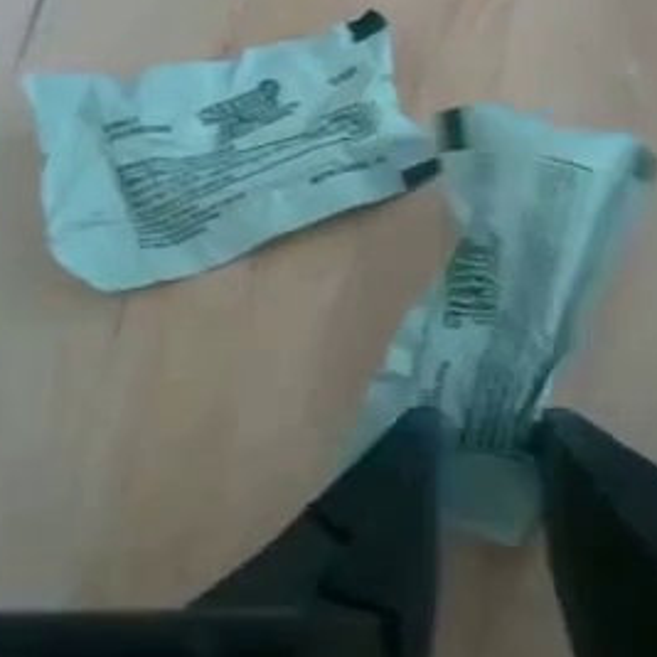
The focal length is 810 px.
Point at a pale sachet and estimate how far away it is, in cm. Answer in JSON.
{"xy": [207, 156], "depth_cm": 12.0}
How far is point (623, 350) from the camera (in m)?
0.114
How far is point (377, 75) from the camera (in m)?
0.123
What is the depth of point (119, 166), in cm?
11.8
